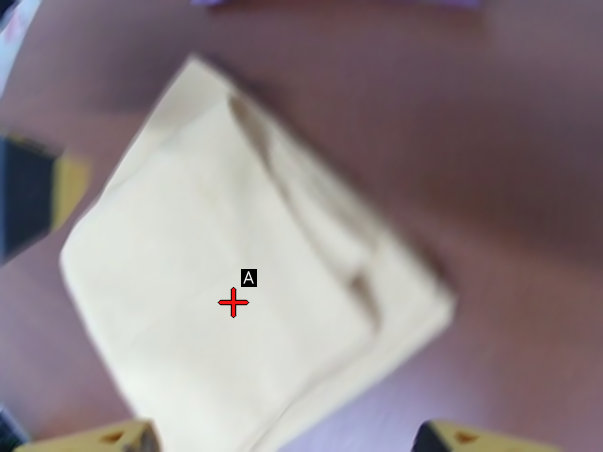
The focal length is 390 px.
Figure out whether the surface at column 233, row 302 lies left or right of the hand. left
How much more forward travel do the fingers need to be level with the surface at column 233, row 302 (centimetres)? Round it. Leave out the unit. 14
